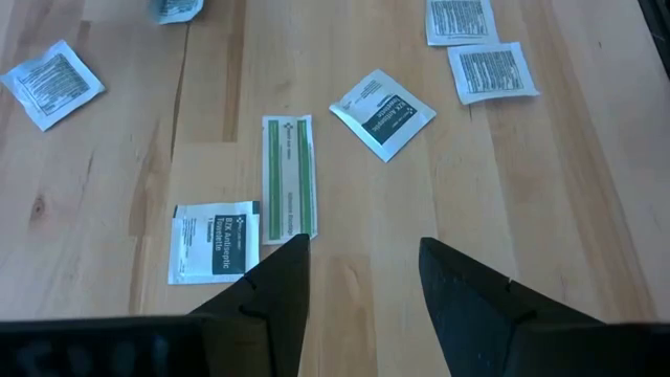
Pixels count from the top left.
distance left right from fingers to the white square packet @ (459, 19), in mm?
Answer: 84mm right.
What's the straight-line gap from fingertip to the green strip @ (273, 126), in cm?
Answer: roughly 15.2cm
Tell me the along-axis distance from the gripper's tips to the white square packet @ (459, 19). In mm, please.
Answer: Roughly 199mm.
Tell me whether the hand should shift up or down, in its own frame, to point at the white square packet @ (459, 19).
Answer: Up.
